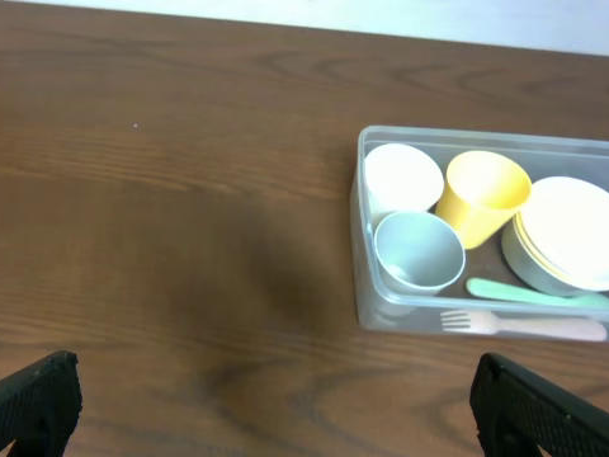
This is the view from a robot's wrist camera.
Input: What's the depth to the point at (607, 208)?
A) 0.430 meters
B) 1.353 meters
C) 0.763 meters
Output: A) 0.430 meters
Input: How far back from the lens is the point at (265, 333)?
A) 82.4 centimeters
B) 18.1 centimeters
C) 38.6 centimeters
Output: C) 38.6 centimeters
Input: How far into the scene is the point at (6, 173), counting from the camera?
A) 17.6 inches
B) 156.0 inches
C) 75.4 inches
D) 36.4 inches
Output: A) 17.6 inches
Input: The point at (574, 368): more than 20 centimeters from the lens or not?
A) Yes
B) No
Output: A) Yes
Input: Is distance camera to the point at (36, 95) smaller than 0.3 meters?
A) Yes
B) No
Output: B) No
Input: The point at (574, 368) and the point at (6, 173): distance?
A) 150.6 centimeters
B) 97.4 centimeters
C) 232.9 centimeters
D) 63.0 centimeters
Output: D) 63.0 centimeters
